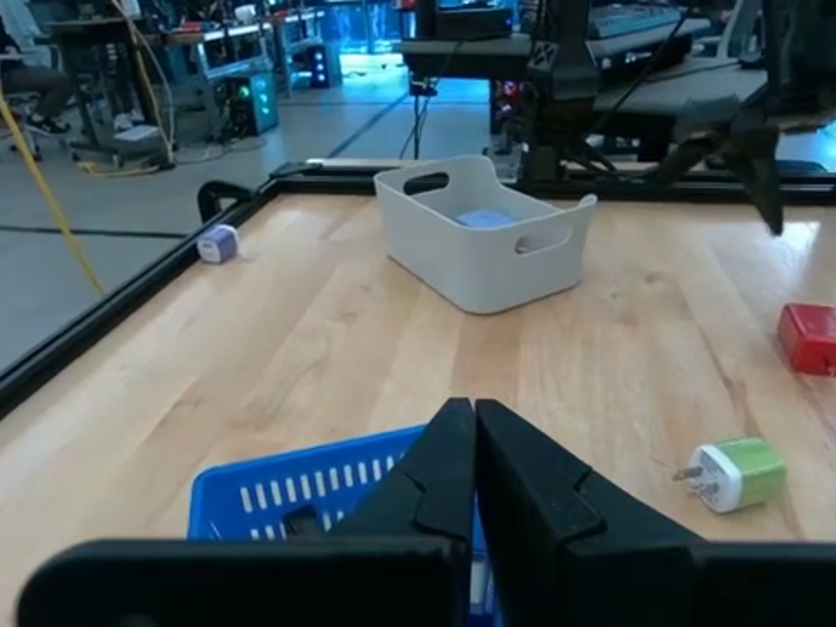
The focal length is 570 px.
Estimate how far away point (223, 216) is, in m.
0.682
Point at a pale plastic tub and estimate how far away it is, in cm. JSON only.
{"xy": [486, 230], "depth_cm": 43.8}
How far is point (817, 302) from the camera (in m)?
0.482
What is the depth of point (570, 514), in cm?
6.3
